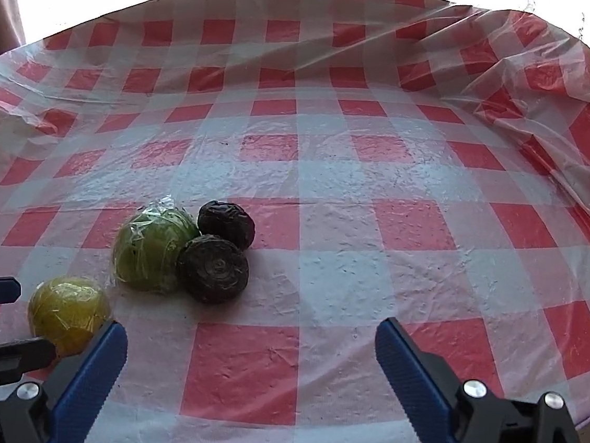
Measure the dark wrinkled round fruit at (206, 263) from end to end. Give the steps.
True size: about 4.0 cm
Opposite edges: (186, 243), (238, 295)
Size in the image = sqrt((238 - 186)^2 + (295 - 243)^2) = 74 px
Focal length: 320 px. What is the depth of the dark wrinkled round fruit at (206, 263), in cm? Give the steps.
Distance from the camera = focal length * true size / size in the image = 320 * 4.0 / 74 = 17.3 cm
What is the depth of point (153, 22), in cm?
47.9
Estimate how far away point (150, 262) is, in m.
0.183
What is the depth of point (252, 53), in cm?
47.1
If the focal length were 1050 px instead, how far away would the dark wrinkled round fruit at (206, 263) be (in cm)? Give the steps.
Distance from the camera = focal length * true size / size in the image = 1050 * 4.0 / 74 = 56.8 cm
